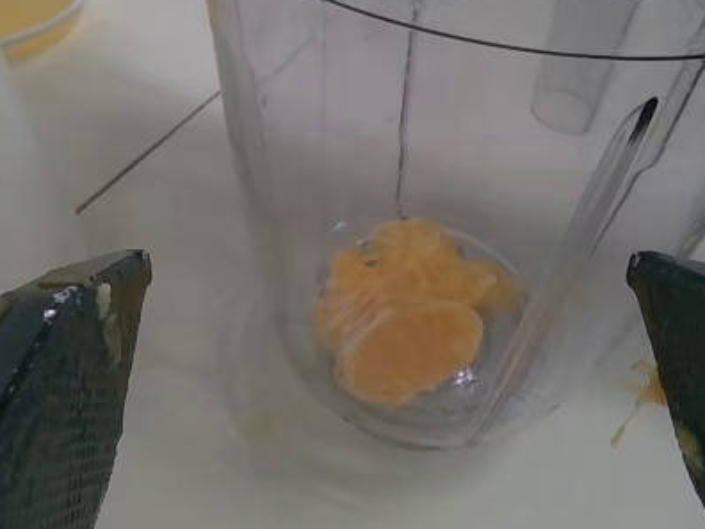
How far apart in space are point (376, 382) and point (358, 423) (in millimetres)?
32

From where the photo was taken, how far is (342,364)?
20.5cm

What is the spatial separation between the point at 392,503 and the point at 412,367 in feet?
0.16

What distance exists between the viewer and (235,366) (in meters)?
0.24

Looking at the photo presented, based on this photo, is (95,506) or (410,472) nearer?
(95,506)

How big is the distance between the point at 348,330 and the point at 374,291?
0.02 metres

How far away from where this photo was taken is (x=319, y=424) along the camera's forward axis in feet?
0.75

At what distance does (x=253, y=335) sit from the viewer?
0.820 feet

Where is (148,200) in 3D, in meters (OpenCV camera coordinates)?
(-0.086, -0.027, 0.291)

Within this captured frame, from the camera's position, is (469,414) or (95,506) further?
(469,414)

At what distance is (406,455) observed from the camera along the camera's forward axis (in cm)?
22.4

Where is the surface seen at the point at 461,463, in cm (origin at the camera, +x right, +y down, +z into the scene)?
(3.3, 6.1, 22.2)

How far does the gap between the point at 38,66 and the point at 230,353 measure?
0.675ft

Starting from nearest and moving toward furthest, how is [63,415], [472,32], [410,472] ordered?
[63,415] < [472,32] < [410,472]

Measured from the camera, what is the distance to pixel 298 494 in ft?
0.70

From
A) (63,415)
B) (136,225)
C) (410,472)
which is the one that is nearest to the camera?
(63,415)

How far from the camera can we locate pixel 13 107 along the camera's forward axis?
19.1 cm

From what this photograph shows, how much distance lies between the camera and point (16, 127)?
7.59 inches

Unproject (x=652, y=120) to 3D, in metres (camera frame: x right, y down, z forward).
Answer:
(0.043, -0.021, 0.103)

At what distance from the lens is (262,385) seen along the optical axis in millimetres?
238

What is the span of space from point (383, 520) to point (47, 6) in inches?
12.37

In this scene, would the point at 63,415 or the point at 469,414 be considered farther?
the point at 469,414
